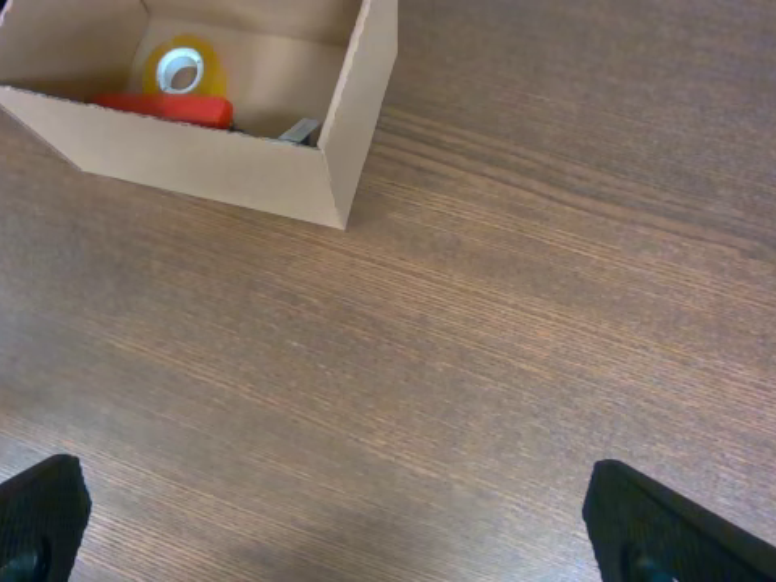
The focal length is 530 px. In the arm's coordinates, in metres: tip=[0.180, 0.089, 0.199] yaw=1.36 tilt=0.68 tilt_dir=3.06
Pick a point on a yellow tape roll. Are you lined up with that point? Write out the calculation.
Yellow tape roll: at (219, 81)
Spot straight below the gripper: (376, 442)
Offset right in the image ≈ -0.106 m
Offset up in the image ≈ 0.238 m
Image right, in the arm's axes = (cos(yaw), sin(yaw)) = (cos(1.36), sin(1.36)) = (0.209, 0.978)
Image up, in the arm's axes = (-sin(yaw), cos(yaw)) = (-0.978, 0.209)
Move = offset right · image right + offset up · image up = -0.106 · (0.209, 0.978) + 0.238 · (-0.978, 0.209) = (-0.255, -0.054) m
Goal = tip + move = (0.180, 0.089) + (-0.255, -0.054) = (-0.075, 0.035) m
Distance to move = √((-0.255)² + (-0.054)²) = 0.261 m
Lined up (within 0.02 m)? 0.261 ≥ 0.02, so no
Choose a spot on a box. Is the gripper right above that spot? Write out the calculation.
Box: at (304, 49)
Spot straight below the gripper: (376, 442)
Offset right in the image ≈ -0.048 m
Offset up in the image ≈ 0.264 m
Image right, in the arm's axes = (cos(yaw), sin(yaw)) = (cos(1.36), sin(1.36)) = (0.209, 0.978)
Image up, in the arm's axes = (-sin(yaw), cos(yaw)) = (-0.978, 0.209)
Move = offset right · image right + offset up · image up = -0.048 · (0.209, 0.978) + 0.264 · (-0.978, 0.209) = (-0.268, 0.008) m
Goal = tip + move = (0.180, 0.089) + (-0.268, 0.008) = (-0.088, 0.097) m
Distance to move = √((-0.268)² + 0.008²) = 0.268 m
Lined up (within 0.02 m)? 0.268 ≥ 0.02, so no
